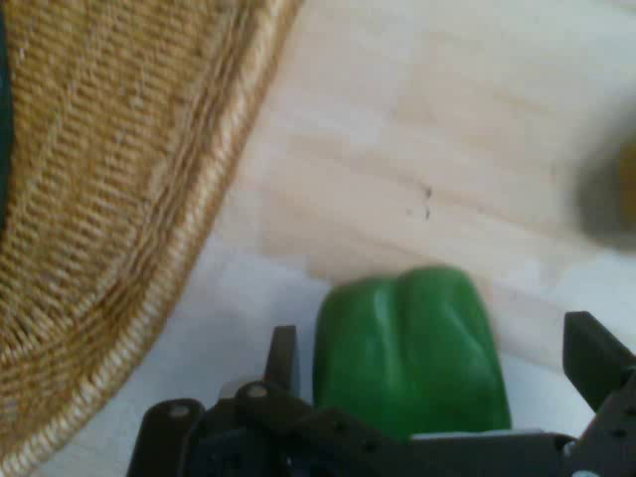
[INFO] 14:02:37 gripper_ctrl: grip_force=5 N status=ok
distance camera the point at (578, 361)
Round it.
16 cm
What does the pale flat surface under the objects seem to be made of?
Light-coloured wood
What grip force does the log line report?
The log line reports a grip force of 5 N.
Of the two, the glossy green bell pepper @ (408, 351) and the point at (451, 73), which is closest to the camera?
the glossy green bell pepper @ (408, 351)
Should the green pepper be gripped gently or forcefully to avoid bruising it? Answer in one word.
Gently
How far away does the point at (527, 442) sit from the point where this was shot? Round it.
11 cm
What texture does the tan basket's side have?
A woven, ribbed texture
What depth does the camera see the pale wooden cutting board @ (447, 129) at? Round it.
24 cm
